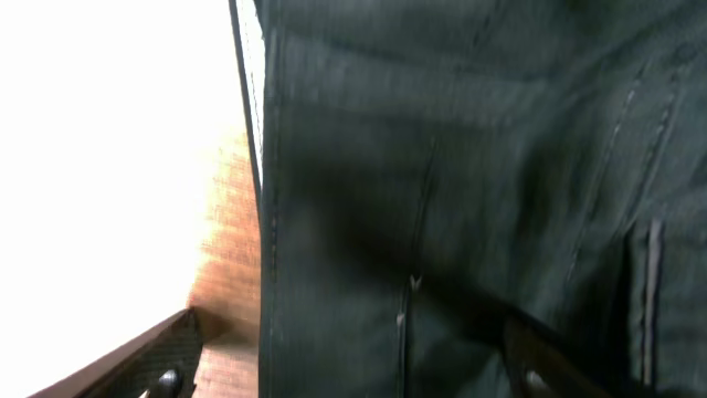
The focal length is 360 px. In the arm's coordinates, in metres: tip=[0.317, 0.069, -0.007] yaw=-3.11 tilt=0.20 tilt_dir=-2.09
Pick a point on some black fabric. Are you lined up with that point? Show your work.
Black fabric: at (484, 148)
Spot straight below the gripper: (350, 323)
Error right in the image ≈ 0.032 m
Error up in the image ≈ 0.047 m
Image right, in the arm's axes = (cos(yaw), sin(yaw)) = (cos(-3.11), sin(-3.11)) = (-1.000, -0.032)
Image up, in the arm's axes = (-sin(yaw), cos(yaw)) = (0.032, -1.000)
Move = error right × image right + error up × image up = 0.032 × (-1.000, -0.032) + 0.047 × (0.032, -1.000) = (-0.030, -0.048) m
New position = tip + move = (0.317, 0.069) + (-0.030, -0.048) = (0.287, 0.021) m
Length of the move = √((-0.030)² + (-0.048)²) = 0.057 m
Lined up (within 0.02 m)? 0.057 ≥ 0.02, so no
